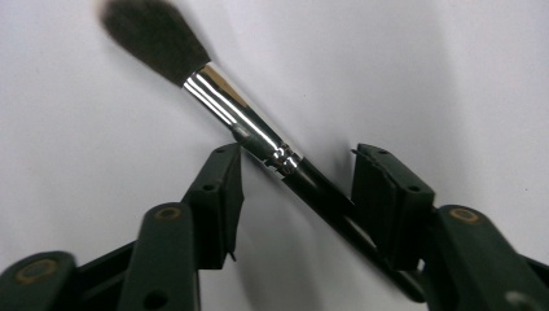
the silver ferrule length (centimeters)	4.8
